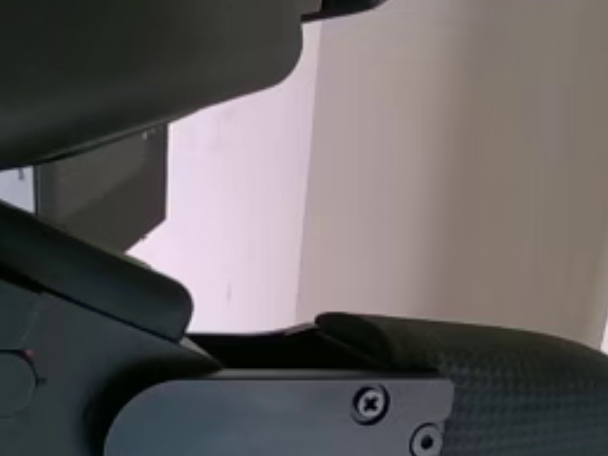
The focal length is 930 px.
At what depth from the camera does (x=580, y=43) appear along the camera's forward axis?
0.418 meters

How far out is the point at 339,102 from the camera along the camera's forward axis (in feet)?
1.494

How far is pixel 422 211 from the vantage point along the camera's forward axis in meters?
0.464

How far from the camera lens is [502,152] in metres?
0.444

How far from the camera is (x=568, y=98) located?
1.399 feet

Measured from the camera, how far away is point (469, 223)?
460 mm

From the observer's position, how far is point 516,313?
18.41 inches

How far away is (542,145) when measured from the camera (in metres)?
0.437

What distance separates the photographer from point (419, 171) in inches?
18.00
